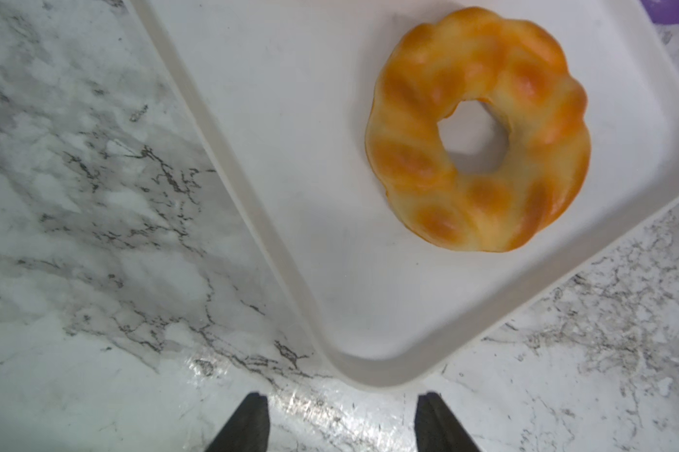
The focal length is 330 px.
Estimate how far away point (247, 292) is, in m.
0.16
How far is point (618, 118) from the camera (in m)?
0.17
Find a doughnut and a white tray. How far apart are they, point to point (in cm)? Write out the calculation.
Doughnut: pixel (480, 57), depth: about 14.5 cm
White tray: pixel (276, 39), depth: about 15.7 cm
Offset across the image: about 9.4 cm
Depth offset = 15.7 - 14.5 = 1.2 cm
Distance = sqrt(offset across the image^2 + depth offset^2) = sqrt(9.4^2 + 1.2^2) = 9.5 cm
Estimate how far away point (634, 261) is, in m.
0.17
